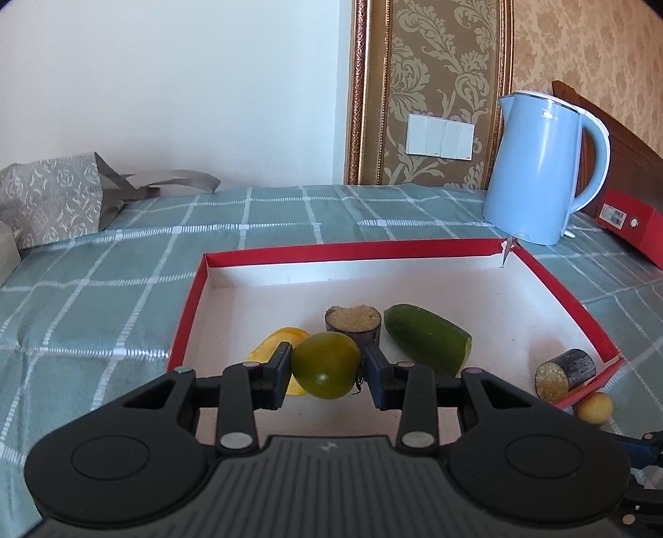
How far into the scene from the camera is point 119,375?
6.97 inches

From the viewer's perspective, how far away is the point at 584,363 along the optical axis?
153 mm

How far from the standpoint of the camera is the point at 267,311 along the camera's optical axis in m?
0.247

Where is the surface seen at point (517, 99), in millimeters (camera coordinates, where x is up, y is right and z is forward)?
(271, 293, 354)

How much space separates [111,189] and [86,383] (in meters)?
0.345

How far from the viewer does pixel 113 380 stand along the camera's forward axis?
0.562 feet

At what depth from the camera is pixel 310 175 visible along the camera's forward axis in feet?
2.314

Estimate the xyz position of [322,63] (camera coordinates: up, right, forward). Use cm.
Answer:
(47.2, -1.2, 57.0)

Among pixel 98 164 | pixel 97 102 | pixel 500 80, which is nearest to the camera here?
pixel 98 164

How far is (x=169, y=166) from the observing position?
620 mm

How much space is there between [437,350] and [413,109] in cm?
57.5

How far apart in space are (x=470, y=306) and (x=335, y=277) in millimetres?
128

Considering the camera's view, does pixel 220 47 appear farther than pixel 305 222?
Yes

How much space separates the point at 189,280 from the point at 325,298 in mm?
135

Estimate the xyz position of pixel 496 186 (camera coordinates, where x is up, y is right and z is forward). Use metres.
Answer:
(0.146, 0.276, 0.438)

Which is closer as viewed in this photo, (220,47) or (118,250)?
(118,250)

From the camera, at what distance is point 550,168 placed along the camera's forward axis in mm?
361

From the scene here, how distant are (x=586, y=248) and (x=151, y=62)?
0.965m

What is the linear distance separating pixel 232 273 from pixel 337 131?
50.2 cm

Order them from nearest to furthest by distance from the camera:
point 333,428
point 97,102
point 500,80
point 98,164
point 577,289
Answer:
point 333,428 → point 577,289 → point 98,164 → point 97,102 → point 500,80

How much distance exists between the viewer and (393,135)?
601mm

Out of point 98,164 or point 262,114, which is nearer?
point 98,164

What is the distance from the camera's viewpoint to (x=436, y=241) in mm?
294
